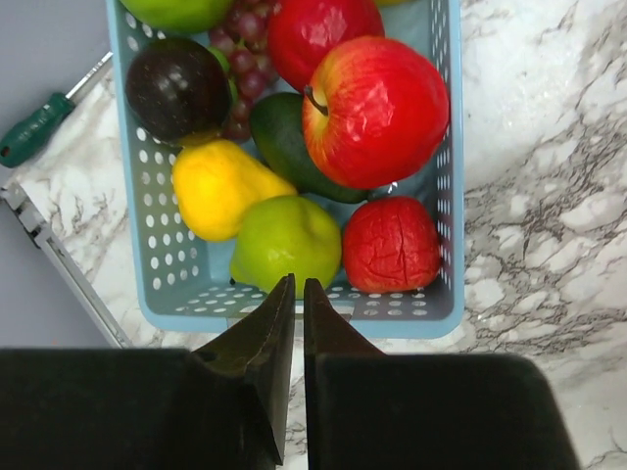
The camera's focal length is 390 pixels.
Input: For my depth test, please say which of the red apple at x=377, y=108 and the green fruit at x=286, y=239 is the farther object.
Output: The green fruit.
Input: Find which of the light-blue basket at x=447, y=197 and the green-handled screwdriver at x=35, y=132 lies farther from the camera.
Output: The green-handled screwdriver.
Input: What's the grasp width for the dark plum at x=179, y=87?
Output: 62 mm.
Input: What depth does the camera see the dark plum at x=179, y=87 at?
Output: 226 mm.
